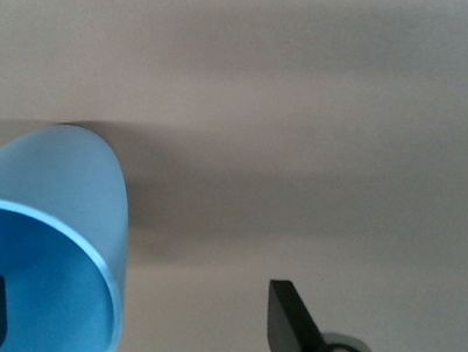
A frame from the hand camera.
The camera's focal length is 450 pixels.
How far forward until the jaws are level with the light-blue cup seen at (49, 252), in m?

About 0.053m.

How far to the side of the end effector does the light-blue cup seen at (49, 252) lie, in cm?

I'd say 4.7cm to the left.

